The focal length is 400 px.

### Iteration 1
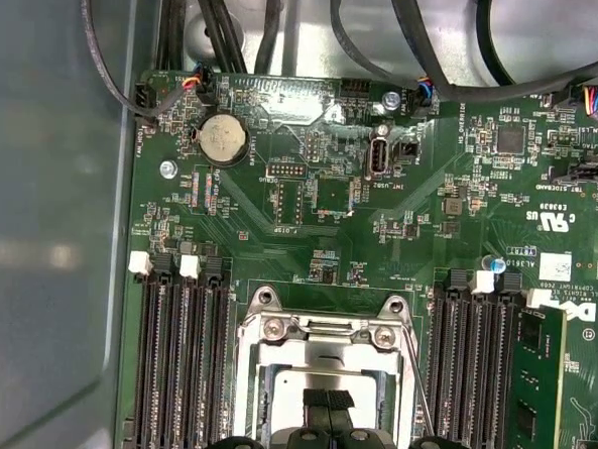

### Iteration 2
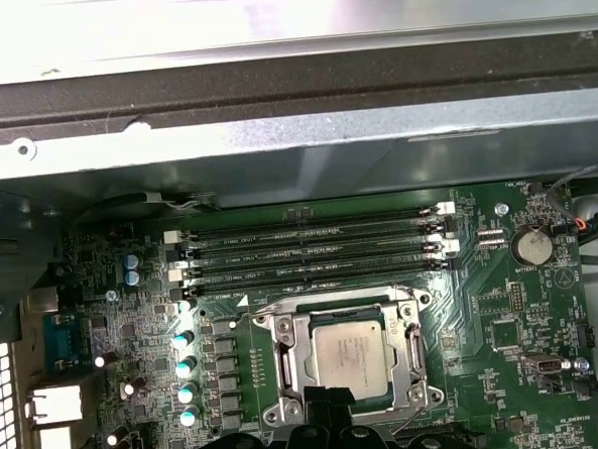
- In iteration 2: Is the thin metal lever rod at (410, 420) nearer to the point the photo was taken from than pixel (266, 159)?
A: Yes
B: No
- B
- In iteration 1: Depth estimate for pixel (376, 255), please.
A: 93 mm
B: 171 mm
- B
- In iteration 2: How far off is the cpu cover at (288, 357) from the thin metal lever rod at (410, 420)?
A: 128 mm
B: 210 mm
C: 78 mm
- C
